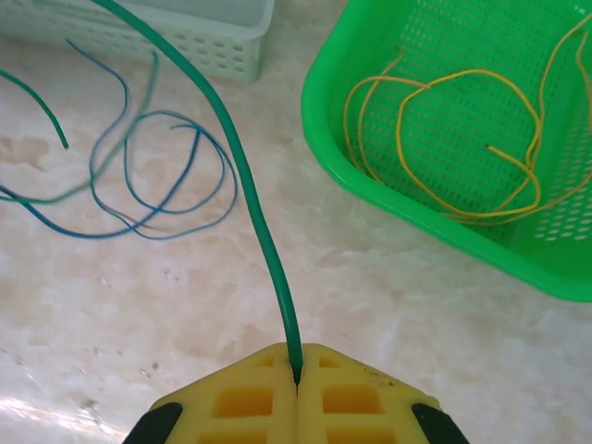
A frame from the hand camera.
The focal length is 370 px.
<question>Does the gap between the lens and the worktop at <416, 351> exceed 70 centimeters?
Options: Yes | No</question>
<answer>No</answer>
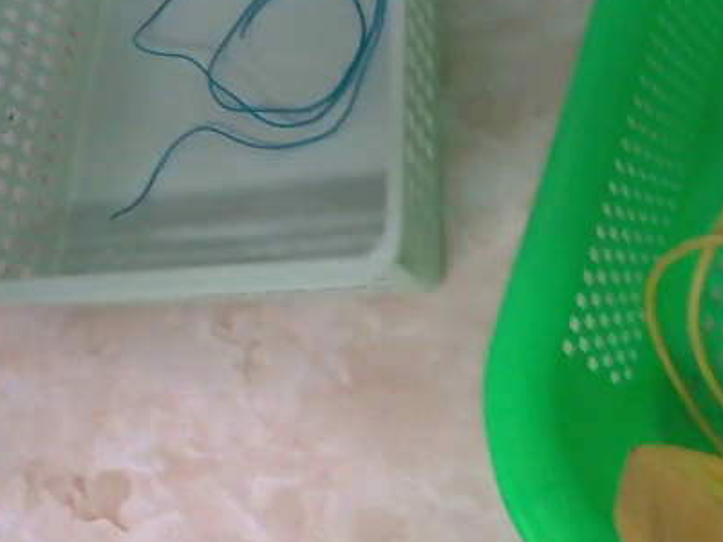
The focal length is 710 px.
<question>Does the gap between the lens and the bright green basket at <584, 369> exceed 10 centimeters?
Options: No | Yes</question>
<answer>Yes</answer>
